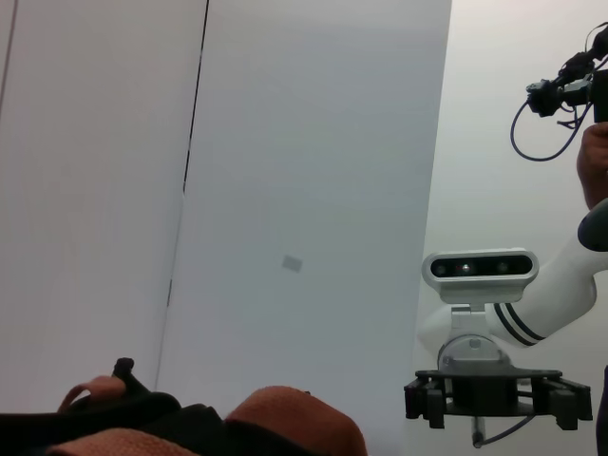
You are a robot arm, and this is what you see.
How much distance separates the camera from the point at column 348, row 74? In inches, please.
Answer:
37.7
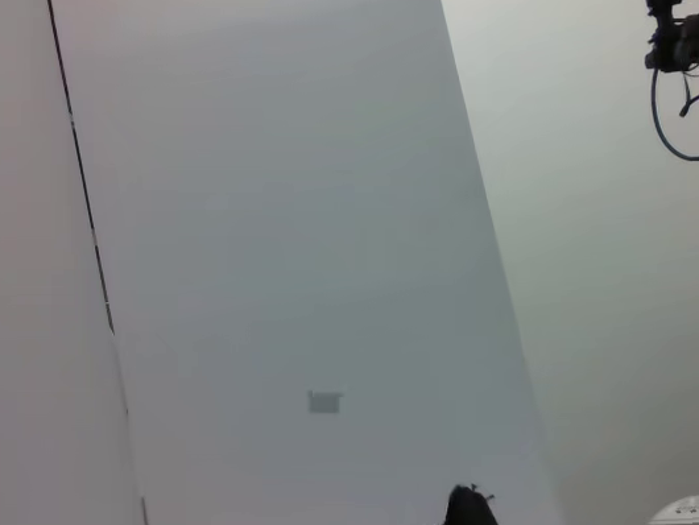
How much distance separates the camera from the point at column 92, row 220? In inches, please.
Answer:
33.6
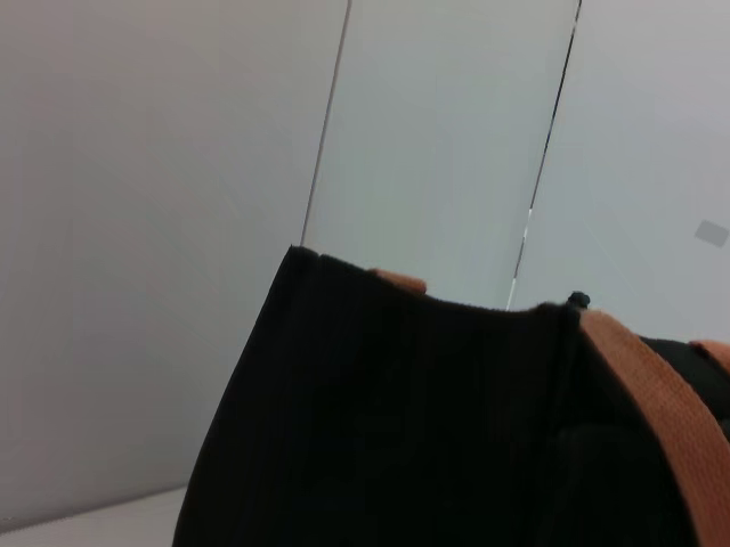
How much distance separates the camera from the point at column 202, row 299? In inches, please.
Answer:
18.7
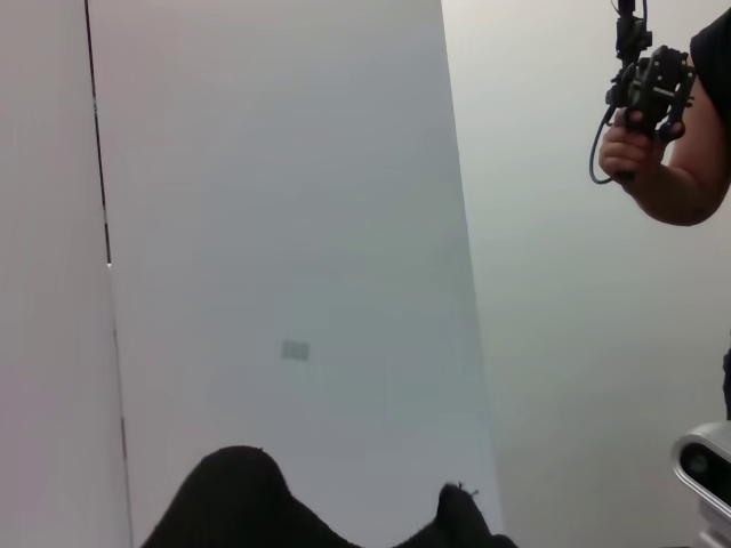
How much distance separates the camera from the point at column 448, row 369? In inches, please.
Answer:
30.1
